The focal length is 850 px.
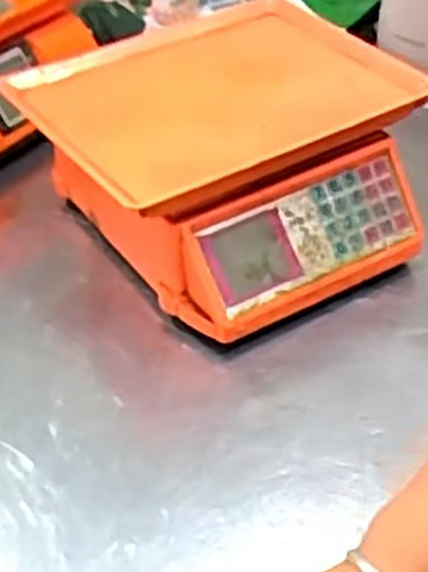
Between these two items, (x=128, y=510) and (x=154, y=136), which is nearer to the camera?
(x=128, y=510)

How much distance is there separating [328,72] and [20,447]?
16.55 inches

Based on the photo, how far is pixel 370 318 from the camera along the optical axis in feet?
2.270

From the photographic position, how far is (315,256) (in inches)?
26.59

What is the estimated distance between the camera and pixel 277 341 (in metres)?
0.671

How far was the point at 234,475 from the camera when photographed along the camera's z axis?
56.9 centimetres

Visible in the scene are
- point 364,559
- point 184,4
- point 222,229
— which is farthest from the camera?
point 184,4

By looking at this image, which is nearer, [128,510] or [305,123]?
[128,510]

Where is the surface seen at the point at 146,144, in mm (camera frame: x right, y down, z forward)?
(-50, -104, 656)

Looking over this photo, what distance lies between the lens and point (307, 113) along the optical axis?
0.691 m

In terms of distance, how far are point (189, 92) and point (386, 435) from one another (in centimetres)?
32.4

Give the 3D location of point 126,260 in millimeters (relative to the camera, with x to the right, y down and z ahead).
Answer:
(-75, -21, 745)

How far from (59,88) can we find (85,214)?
0.433ft

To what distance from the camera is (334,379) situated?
2.095 feet

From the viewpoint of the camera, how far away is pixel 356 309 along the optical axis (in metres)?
0.697

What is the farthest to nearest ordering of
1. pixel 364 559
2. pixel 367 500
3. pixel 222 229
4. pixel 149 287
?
pixel 149 287
pixel 222 229
pixel 367 500
pixel 364 559

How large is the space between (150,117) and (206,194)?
0.097 metres

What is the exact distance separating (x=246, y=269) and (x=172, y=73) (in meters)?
0.192

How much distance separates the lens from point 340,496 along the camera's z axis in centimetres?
54.4

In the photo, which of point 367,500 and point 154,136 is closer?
point 367,500

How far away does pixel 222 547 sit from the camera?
0.523m

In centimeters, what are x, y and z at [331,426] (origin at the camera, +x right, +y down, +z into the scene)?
(8.5, 10.1, 59.8)

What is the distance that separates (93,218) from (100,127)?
0.136 m
